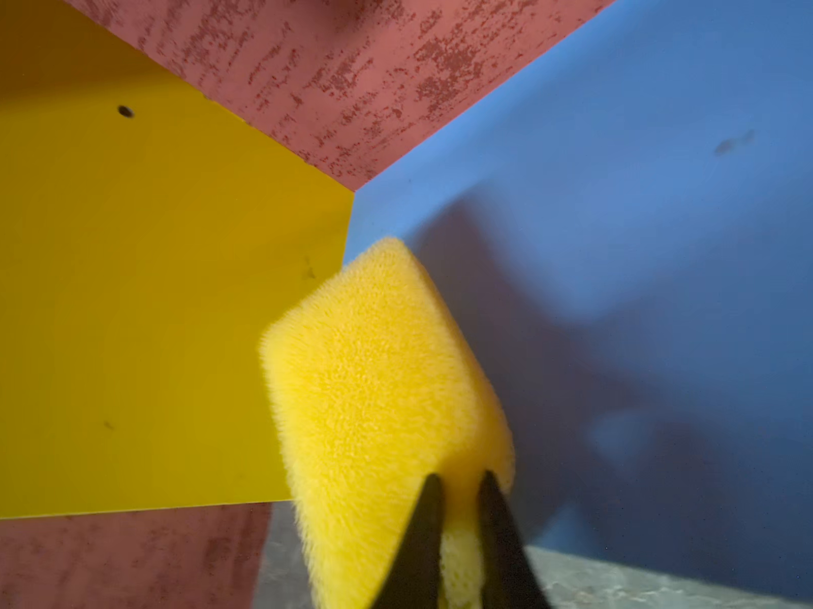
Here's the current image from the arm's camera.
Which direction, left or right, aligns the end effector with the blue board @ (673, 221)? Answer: Right, I think.
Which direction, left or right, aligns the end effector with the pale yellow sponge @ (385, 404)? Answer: Left, I think.
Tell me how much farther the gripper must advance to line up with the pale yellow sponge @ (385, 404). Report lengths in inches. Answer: Around 0.9 in to go.
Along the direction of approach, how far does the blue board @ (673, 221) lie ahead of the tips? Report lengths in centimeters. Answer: It's 4.3 cm.
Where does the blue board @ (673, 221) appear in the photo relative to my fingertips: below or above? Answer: In the photo, the blue board @ (673, 221) is above the fingertips.
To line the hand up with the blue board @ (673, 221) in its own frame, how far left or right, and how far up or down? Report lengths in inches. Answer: Move 2.7 in right and 2.3 in up.
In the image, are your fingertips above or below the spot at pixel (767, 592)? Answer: The fingertips appear above the spot at pixel (767, 592) in the image.
